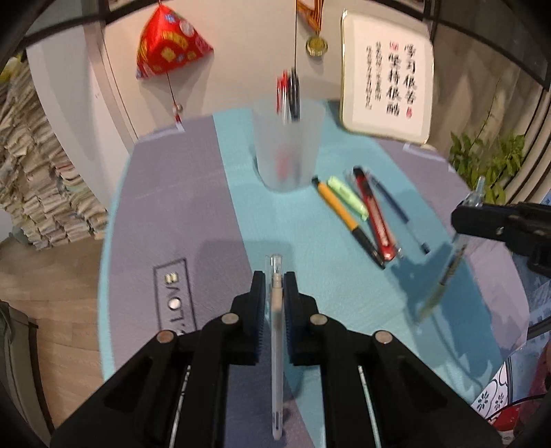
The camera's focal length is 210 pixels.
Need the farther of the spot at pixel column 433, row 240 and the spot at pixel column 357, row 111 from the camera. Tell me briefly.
The spot at pixel column 357, row 111 is further.
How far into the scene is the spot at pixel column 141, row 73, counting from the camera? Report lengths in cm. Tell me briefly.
The depth is 34.1 cm.
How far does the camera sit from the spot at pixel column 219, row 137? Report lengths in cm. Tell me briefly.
About 32.3 cm.
